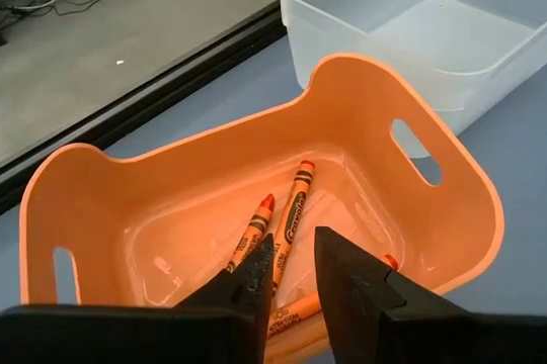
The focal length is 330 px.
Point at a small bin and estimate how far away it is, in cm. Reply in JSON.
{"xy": [146, 213], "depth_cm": 17.7}
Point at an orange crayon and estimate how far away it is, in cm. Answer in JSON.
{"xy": [260, 218], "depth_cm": 16.8}
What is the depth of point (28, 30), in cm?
204.2
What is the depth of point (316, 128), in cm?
17.7
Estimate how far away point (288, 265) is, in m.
0.160
